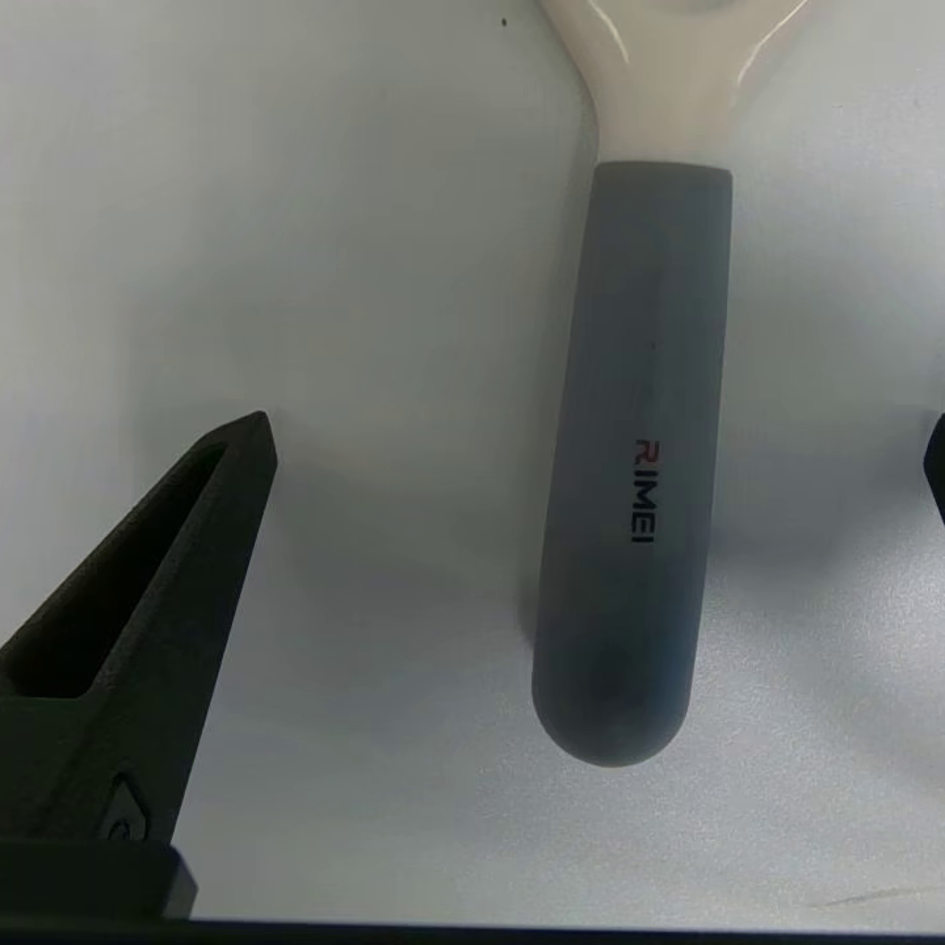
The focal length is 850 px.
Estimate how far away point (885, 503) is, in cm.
14.6
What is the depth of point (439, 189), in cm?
13.9
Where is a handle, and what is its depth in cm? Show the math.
Location: (625, 549)
Endpoints: (601, 764), (666, 163)
Apparent span = √((666 − 601)² + (764 − 163)²) = 605 px
True span ≈ 8.6 cm
Depth = focal length × true span ÷ apparent span = 850 × 8.6 ÷ 605 = 12.1 cm
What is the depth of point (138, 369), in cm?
14.5
